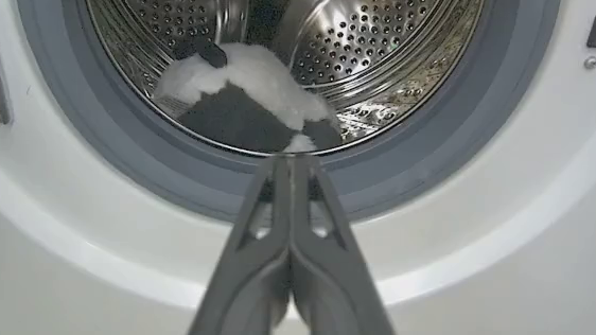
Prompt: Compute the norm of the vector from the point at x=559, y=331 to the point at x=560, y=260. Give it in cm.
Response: Approx. 9.2 cm.

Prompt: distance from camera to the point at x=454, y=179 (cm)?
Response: Approx. 40.2 cm.

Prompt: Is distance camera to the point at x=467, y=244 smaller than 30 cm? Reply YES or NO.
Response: NO.

